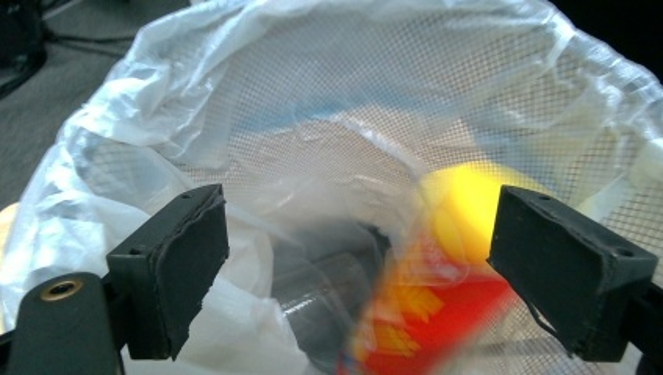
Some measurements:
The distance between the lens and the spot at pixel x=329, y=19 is 183 millimeters.
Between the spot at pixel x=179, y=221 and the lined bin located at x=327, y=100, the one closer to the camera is the spot at pixel x=179, y=221.
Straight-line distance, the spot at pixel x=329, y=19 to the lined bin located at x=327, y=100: 59 millimeters.
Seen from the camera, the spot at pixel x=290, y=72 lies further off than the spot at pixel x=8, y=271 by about 103 millimeters.
